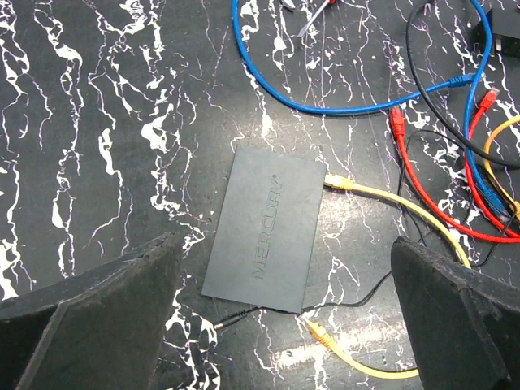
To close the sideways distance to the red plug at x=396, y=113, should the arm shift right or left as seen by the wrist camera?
right
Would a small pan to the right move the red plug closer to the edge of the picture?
no
